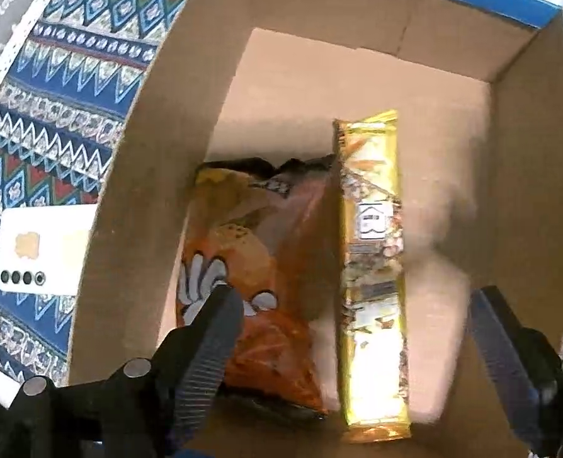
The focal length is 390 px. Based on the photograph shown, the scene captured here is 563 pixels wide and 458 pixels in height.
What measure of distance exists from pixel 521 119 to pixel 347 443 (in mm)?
246

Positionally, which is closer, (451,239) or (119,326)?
(119,326)

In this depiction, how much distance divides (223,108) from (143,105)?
11.4cm

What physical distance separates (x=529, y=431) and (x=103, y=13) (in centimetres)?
42.7

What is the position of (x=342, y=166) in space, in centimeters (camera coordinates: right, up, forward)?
(3.9, 4.0, 24.4)

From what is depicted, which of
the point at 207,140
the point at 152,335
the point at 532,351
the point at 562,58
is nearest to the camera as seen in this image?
the point at 532,351

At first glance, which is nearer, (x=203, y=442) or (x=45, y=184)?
(x=203, y=442)

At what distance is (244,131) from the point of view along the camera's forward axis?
28.6 centimetres

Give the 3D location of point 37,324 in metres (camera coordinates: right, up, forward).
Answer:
(-0.211, -0.084, 0.275)

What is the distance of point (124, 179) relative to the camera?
18.5 centimetres

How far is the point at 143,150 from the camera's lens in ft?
0.64

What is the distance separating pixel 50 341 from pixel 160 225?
158 millimetres

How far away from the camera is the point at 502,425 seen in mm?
167

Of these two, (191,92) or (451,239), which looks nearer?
(191,92)

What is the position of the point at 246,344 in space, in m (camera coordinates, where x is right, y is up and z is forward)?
(-0.020, -0.061, 0.198)

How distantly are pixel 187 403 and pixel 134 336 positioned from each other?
0.17m

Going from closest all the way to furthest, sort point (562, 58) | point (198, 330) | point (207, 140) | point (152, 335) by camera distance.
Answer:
point (198, 330)
point (562, 58)
point (152, 335)
point (207, 140)

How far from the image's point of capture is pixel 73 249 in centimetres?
28.8

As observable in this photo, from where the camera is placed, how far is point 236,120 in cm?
28.7

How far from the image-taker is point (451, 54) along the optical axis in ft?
0.83

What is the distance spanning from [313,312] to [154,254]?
0.11m

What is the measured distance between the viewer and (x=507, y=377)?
0.07 metres

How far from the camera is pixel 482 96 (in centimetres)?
27.3
